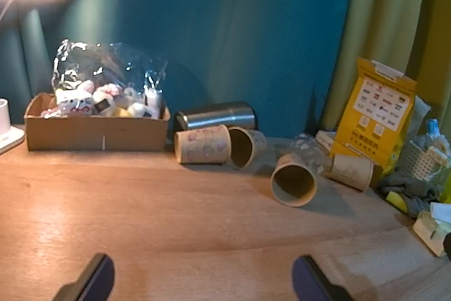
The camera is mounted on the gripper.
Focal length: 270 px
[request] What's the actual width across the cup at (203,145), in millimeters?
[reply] 61
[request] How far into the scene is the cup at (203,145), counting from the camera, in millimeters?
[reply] 448
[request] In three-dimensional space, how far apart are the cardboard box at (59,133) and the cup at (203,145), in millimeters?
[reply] 252
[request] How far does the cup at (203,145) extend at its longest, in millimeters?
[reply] 96
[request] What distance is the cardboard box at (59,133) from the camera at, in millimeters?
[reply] 412
